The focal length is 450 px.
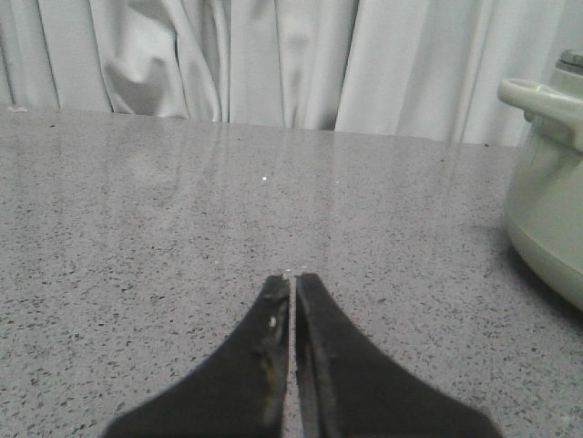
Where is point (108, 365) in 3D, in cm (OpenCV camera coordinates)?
(-8.4, 7.5, 20.8)

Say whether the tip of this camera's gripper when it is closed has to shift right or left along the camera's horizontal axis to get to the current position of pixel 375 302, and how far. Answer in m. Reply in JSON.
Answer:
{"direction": "right", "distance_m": 0.051}

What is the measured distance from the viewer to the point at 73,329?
0.23m

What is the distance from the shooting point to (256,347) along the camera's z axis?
7.7cm

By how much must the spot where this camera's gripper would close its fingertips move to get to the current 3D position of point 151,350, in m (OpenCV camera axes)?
(-0.067, 0.039, 0.102)

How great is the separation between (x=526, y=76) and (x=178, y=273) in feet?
1.77

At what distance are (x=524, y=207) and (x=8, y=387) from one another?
29.4cm

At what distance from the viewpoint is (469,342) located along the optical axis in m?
0.24

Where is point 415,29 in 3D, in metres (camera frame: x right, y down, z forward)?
(0.156, -0.216, 0.572)

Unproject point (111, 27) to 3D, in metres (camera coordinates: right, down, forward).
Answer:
(-0.227, -0.217, 0.570)

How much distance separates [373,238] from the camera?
1.139 feet

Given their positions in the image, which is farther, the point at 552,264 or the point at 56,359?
the point at 552,264

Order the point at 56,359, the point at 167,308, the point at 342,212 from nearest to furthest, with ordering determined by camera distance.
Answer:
the point at 56,359 < the point at 167,308 < the point at 342,212

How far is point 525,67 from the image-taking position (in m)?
0.60

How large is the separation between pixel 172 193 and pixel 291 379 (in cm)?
30.8

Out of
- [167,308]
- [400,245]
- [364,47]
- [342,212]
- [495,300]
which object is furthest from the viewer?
[364,47]

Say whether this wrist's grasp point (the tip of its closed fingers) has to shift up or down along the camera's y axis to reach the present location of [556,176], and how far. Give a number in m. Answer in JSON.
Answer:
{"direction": "up", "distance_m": 0.047}

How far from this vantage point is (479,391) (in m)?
0.21

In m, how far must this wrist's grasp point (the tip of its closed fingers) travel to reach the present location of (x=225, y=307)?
0.14

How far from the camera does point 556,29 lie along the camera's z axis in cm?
56.9

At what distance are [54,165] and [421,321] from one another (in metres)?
0.36

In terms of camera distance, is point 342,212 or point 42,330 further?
point 342,212

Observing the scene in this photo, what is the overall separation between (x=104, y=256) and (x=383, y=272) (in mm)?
182

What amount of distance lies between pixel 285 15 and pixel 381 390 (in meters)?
0.59

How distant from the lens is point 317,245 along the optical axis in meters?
0.33

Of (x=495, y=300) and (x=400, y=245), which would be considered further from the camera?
(x=400, y=245)

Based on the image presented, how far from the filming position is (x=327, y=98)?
0.62 metres
